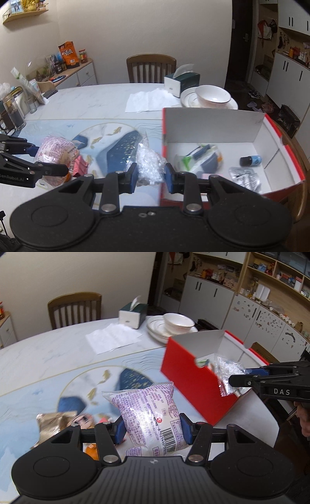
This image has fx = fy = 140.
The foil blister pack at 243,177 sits 27 cm from the camera.
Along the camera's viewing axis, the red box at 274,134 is 25 cm out.
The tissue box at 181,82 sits 52 cm from the camera.
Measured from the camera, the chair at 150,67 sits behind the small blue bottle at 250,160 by 94 cm.
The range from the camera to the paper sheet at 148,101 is 55 cm.
